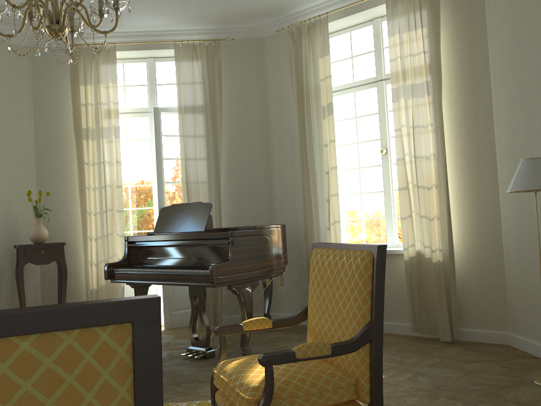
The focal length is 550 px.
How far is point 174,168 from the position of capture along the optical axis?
268 inches

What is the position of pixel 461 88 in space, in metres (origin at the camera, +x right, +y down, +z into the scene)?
(1.80, -1.07, 5.26)

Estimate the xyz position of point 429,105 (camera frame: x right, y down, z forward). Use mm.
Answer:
(1496, -924, 5269)

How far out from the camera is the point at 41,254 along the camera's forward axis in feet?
19.9

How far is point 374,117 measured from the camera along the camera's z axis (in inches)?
244

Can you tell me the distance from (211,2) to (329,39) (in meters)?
1.50

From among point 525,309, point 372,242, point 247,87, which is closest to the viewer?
point 525,309

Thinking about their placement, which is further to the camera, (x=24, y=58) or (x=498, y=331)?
(x=24, y=58)

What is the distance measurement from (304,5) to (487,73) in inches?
85.9

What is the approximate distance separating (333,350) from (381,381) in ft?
0.91

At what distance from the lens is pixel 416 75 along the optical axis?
534cm

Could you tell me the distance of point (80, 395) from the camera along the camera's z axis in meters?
0.96

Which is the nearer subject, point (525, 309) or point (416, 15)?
point (525, 309)

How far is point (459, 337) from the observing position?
5.28 metres

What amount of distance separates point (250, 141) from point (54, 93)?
7.99 ft

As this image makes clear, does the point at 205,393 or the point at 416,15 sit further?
the point at 416,15

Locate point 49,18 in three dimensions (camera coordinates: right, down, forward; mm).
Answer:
(-1118, -934, 2760)

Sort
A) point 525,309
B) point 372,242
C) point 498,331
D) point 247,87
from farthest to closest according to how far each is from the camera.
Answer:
point 247,87, point 372,242, point 498,331, point 525,309

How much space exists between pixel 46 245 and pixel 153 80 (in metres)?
2.45

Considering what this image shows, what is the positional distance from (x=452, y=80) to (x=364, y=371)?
3.76 metres

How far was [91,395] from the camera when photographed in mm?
964

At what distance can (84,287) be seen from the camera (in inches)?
257

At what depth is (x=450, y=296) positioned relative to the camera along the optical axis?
5203mm
